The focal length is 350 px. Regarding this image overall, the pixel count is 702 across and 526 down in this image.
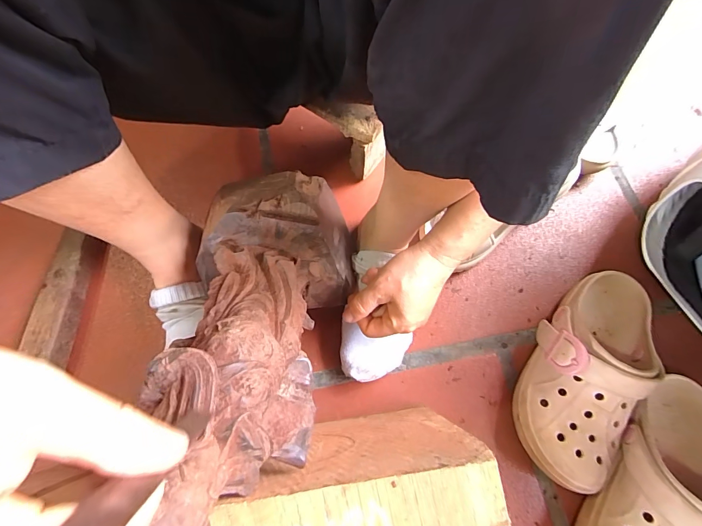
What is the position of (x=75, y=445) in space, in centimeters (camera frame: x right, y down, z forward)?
(-10.4, 6.9, 13.3)

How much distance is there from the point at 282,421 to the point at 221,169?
1.446 ft

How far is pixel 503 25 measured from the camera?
14.7cm

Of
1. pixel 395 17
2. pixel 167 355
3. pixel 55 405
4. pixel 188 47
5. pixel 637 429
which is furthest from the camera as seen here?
pixel 637 429

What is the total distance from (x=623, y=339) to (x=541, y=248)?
0.14m

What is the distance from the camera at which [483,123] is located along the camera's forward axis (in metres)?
0.19

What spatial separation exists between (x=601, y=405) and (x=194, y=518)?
382 mm

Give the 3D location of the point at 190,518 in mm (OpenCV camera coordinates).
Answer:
(-72, 114, 158)

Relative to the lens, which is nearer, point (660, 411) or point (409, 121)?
point (409, 121)

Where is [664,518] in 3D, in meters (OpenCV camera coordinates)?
(0.276, 0.225, 0.313)

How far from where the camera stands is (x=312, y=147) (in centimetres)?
57.4

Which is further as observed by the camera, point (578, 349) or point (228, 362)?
point (578, 349)

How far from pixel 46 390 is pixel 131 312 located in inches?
14.87

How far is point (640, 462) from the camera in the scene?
1.113 ft

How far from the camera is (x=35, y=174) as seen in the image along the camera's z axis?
0.22 m

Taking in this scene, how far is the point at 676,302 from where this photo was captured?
1.461 ft

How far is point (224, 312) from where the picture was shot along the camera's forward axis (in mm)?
267

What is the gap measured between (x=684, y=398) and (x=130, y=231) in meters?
0.61

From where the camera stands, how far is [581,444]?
0.35 meters

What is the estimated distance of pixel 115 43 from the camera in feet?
0.77

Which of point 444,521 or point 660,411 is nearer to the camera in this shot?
point 444,521

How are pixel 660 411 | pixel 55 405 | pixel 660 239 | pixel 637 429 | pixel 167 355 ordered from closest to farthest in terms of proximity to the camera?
pixel 55 405, pixel 167 355, pixel 637 429, pixel 660 411, pixel 660 239

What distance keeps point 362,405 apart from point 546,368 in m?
0.21
